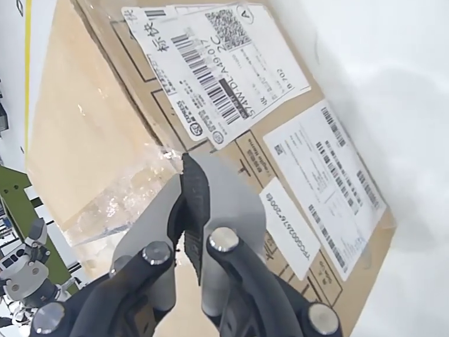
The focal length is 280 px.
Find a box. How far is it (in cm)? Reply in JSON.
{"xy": [221, 84], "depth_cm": 15.8}
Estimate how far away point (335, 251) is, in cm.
16.1
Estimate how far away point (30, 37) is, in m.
2.312
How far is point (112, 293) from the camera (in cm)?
7.0
